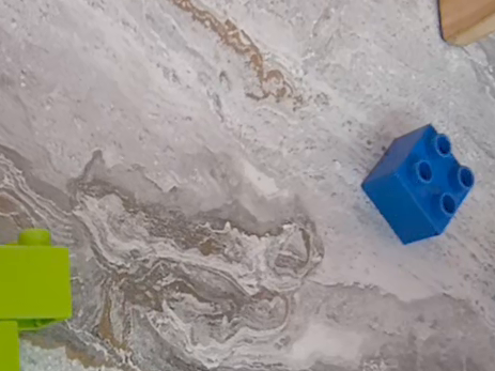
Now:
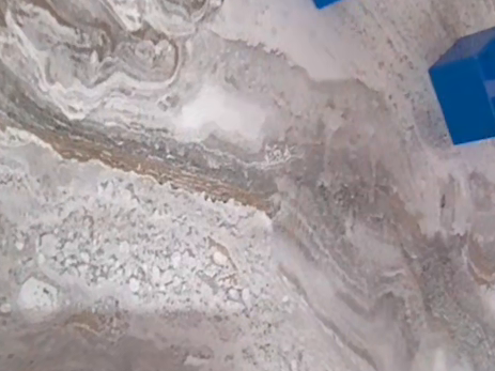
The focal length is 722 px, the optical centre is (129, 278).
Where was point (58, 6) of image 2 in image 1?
[198, 289]
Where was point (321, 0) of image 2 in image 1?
[406, 239]
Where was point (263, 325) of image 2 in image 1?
out of view
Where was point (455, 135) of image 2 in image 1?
out of view
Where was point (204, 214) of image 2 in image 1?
out of view
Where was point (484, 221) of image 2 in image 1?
out of view
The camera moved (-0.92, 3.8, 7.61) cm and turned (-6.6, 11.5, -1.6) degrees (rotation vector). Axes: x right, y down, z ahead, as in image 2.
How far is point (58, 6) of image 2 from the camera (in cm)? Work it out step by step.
Same point in image 1: (198, 289)
Lens distortion: small, but non-square pixels can throw off triangulation
Depth by eye ~ 18.1 cm
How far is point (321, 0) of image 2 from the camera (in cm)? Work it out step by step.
Same point in image 1: (406, 239)
Lens distortion: small, but non-square pixels can throw off triangulation
Depth by eye ~ 24.0 cm
